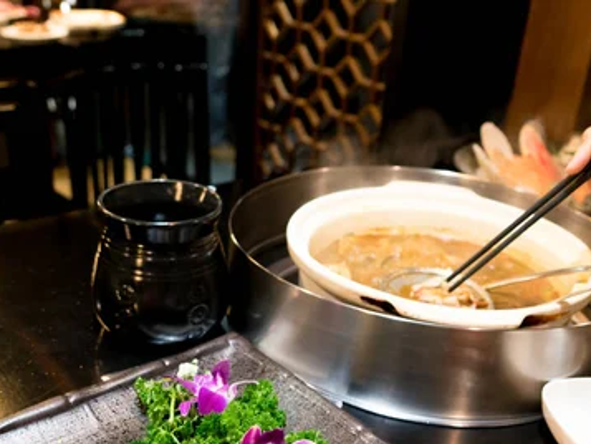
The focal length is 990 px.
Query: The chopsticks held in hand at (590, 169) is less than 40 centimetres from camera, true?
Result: no
